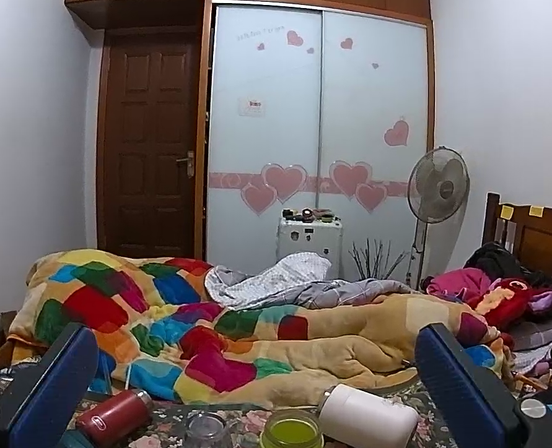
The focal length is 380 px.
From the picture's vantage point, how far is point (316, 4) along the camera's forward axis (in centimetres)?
214.3

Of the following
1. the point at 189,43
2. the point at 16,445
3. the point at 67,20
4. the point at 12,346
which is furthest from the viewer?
the point at 189,43

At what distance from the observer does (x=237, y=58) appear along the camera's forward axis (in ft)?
7.252

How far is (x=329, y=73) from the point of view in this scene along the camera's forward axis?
2270 millimetres

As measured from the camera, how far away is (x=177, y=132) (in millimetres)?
2809

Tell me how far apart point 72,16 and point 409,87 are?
241.1 cm

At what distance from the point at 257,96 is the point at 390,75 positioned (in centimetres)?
89.4

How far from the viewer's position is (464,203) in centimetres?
203.4

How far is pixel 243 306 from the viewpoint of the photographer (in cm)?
113.2

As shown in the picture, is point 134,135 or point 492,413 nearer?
point 492,413

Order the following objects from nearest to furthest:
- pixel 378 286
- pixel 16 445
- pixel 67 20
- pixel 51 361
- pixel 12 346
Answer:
pixel 16 445 → pixel 51 361 → pixel 12 346 → pixel 378 286 → pixel 67 20

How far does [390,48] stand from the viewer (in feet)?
7.447

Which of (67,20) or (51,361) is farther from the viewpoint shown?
(67,20)

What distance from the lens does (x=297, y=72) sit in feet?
7.407

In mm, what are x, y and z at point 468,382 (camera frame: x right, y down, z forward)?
(52, 42, 87)

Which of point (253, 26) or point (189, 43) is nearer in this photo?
point (253, 26)

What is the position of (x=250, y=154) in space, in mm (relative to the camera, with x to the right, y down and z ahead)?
(-155, -429, 2324)

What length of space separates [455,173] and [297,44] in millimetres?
1243

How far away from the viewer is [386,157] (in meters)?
2.391

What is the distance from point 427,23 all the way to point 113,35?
241.3 cm

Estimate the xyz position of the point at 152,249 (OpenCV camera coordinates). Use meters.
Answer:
(-0.983, 0.202, 2.938)

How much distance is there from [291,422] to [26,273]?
2.099 metres

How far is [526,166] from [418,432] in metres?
1.427
